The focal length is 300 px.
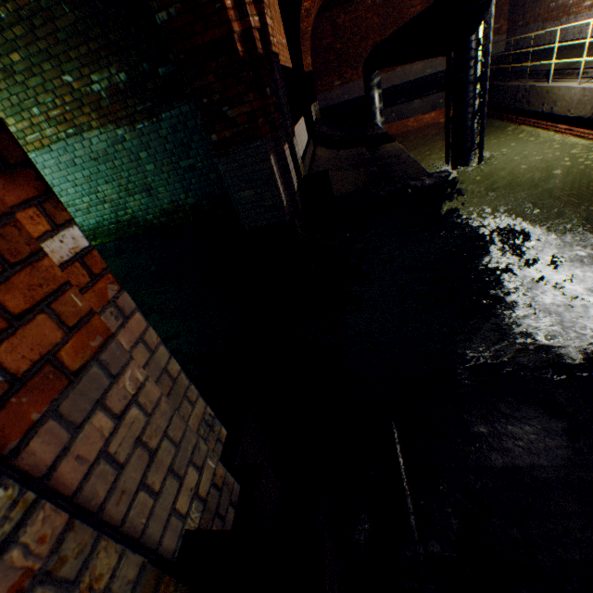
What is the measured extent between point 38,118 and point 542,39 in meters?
17.3

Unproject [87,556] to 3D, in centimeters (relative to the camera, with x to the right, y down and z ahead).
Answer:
(-43, 54, 62)

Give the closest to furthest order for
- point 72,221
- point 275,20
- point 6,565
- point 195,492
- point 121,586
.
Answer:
point 6,565
point 121,586
point 72,221
point 195,492
point 275,20

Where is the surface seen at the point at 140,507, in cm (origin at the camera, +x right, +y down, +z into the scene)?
(-45, 61, 86)

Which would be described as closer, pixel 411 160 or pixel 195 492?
pixel 195 492

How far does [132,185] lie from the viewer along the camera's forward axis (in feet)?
16.0

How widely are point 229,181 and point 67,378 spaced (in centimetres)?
375

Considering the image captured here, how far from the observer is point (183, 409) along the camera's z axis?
4.46 ft

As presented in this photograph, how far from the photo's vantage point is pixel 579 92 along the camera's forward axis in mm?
7617

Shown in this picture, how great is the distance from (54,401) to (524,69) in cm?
1702

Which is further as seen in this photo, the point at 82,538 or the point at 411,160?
the point at 411,160

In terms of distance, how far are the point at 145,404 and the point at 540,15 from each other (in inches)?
737

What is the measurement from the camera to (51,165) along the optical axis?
479 centimetres

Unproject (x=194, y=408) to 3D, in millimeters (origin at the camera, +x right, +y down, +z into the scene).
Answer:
(-495, 539, 1433)

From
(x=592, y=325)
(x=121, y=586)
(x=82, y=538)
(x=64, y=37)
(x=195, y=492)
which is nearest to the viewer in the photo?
(x=82, y=538)

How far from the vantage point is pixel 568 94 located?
7.98 m

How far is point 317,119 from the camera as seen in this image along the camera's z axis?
12.2 metres

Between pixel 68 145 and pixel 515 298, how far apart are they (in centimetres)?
1149

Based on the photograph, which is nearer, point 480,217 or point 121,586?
point 121,586

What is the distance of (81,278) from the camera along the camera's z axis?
97 centimetres

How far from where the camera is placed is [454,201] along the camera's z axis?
402 centimetres

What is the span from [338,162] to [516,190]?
8583mm

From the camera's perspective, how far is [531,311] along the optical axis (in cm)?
855
